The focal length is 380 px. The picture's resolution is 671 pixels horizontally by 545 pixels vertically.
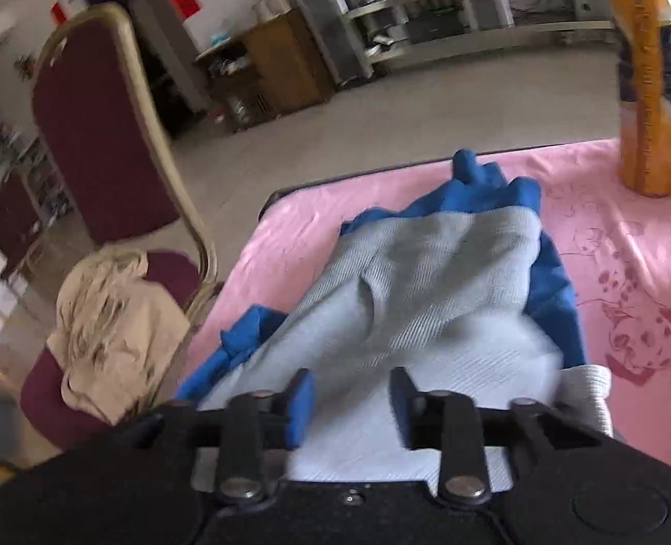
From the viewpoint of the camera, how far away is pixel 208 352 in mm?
467

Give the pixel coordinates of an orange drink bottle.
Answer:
[649, 84]

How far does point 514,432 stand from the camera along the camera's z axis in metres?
0.08

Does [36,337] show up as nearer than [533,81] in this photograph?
No

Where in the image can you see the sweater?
[424, 300]

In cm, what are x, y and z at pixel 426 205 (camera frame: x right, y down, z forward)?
(11.4, -8.6, 47.5)

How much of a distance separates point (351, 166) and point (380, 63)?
3.574ft

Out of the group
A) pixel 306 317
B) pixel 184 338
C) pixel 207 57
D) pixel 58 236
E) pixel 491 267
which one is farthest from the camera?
pixel 58 236

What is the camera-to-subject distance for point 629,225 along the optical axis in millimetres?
330

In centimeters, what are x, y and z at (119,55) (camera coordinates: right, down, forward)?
(-32.8, -32.9, 44.7)

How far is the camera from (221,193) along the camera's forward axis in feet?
6.04

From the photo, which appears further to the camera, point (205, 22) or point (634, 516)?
point (205, 22)

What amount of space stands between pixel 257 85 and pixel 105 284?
6.729ft

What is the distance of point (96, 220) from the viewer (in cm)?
68.8

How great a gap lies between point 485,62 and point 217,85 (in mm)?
1682

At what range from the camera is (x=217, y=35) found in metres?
2.23

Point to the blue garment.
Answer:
[553, 290]

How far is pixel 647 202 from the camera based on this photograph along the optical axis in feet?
1.10

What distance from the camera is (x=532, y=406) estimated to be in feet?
0.27

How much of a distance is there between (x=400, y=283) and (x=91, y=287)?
20.49 inches
